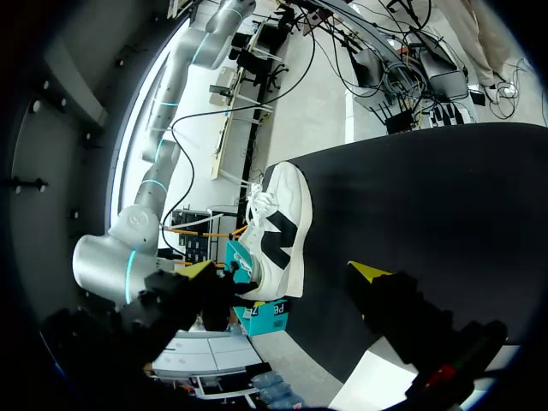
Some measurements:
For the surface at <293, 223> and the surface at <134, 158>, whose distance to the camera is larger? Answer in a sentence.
Depth comparison of the surface at <293, 223> and the surface at <134, 158>: the farther is the surface at <134, 158>.
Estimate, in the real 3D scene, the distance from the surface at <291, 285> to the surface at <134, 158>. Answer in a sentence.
The 3D distance between the surface at <291, 285> and the surface at <134, 158> comes to 344.8 cm.
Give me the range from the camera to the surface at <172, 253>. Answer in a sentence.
The surface at <172, 253> lies at roughly 234.7 cm from the camera.
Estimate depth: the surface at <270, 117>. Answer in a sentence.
The distance from the camera to the surface at <270, 117> comes out to 301.6 cm.
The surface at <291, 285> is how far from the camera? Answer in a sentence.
The distance between the lens and the surface at <291, 285> is 32.1 cm.
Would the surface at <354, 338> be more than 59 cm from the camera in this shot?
no
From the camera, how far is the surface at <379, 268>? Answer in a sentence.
In this image, the depth of the surface at <379, 268> is roughly 33.7 cm.
